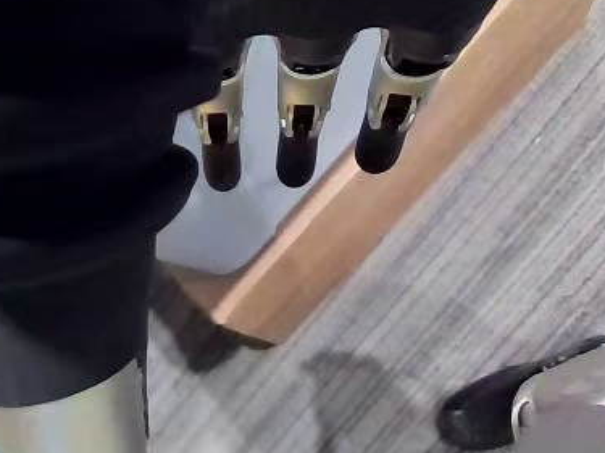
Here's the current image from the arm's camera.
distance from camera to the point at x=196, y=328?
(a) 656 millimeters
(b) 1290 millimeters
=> (a) 656 millimeters
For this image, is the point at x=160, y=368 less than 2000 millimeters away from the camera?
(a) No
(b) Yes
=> (b) Yes
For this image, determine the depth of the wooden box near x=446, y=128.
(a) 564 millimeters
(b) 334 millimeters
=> (a) 564 millimeters
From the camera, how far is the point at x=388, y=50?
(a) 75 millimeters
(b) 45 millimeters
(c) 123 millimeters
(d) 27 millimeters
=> (c) 123 millimeters
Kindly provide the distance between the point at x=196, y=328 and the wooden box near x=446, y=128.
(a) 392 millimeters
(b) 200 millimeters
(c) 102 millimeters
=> (a) 392 millimeters
